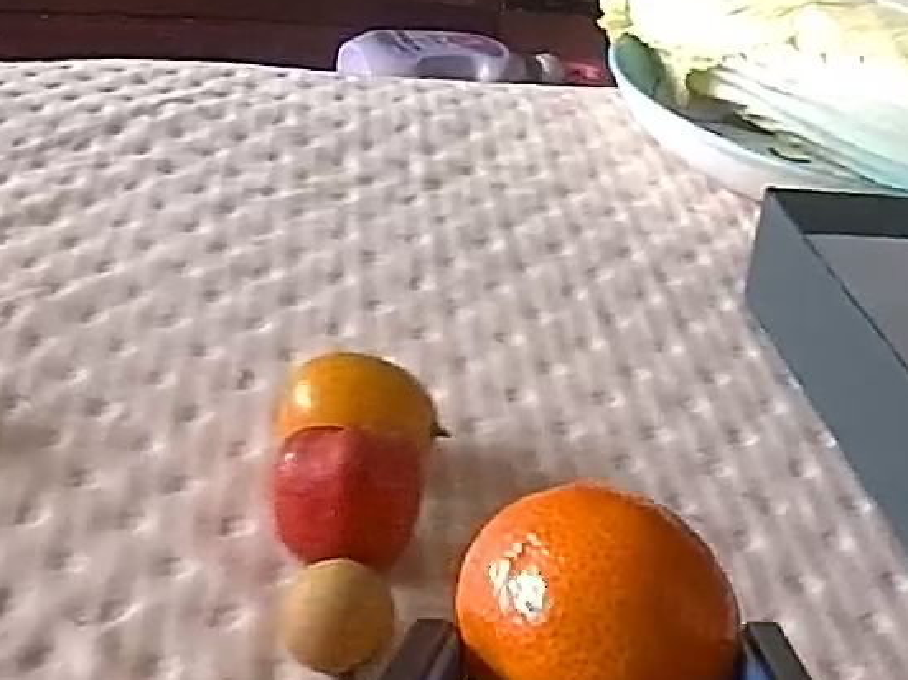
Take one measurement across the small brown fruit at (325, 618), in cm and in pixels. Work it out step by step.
Real span ≈ 2.3 cm
Edges: (280, 618), (394, 618)
Span in the image = 394 − 280 = 114 px
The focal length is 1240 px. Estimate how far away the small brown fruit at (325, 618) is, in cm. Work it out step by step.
Distance = focal length × real span / span in the image = 1240 × 2.3 / 114 = 25.0 cm
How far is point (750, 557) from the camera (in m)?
0.30
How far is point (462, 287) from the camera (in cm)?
39.4
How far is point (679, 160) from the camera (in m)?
0.52
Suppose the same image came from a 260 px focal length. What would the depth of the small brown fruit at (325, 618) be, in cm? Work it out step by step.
Distance = focal length × real span / span in the image = 260 × 2.3 / 114 = 5.2 cm
